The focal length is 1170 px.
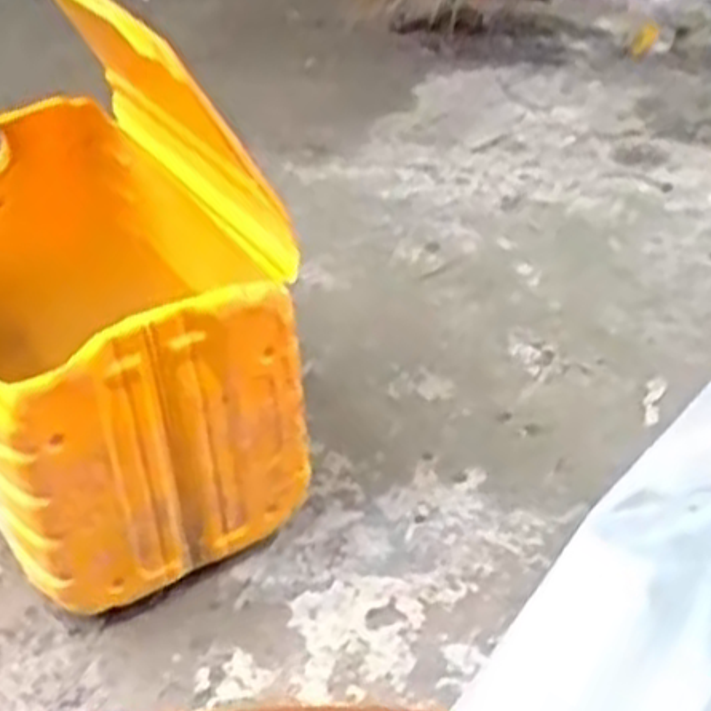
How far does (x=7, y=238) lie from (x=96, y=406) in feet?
1.215

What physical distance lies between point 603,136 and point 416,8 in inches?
13.20

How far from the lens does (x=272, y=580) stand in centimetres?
91.7

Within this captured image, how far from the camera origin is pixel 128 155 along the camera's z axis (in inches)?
42.47

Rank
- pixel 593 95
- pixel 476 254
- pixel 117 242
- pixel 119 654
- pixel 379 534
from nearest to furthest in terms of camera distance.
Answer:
pixel 119 654
pixel 379 534
pixel 117 242
pixel 476 254
pixel 593 95

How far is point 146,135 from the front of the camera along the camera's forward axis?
3.204ft

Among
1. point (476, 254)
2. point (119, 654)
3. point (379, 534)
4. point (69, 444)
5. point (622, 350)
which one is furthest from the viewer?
point (476, 254)

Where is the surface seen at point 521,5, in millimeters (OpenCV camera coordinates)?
(245, -516, 1736)

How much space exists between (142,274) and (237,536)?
286mm

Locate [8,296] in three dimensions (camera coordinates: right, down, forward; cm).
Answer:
(-31.2, -5.3, 105.7)

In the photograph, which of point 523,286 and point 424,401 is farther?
point 523,286

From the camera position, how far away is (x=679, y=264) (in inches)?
52.76

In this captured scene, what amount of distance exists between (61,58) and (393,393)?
922 millimetres

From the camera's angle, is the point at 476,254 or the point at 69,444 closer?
the point at 69,444

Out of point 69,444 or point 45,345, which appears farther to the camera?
point 45,345

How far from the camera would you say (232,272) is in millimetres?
1042

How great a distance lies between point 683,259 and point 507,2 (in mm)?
636

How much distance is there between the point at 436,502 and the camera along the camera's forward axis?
3.254 ft

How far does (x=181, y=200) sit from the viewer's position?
1062 millimetres

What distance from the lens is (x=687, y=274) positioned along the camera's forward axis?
1.327m

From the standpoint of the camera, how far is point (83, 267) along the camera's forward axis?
1.067 meters

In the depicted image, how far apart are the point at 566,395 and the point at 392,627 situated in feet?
1.172

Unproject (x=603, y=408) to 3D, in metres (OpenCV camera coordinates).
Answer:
(0.239, 0.051, 1.125)
